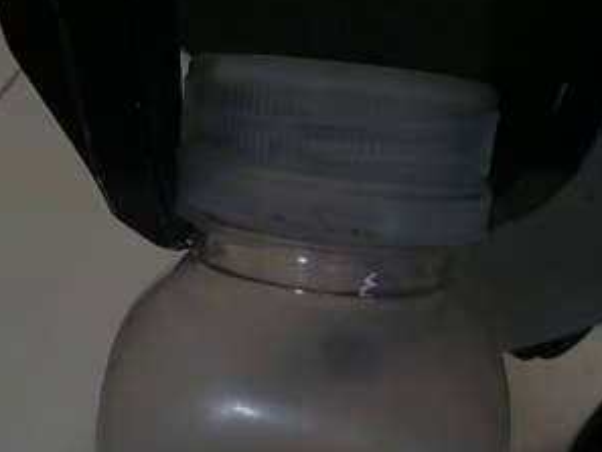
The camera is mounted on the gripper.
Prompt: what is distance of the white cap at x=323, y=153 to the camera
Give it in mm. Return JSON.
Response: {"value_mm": 80}

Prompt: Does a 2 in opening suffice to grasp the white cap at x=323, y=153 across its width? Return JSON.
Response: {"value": true}

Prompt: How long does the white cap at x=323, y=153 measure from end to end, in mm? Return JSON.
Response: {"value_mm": 32}

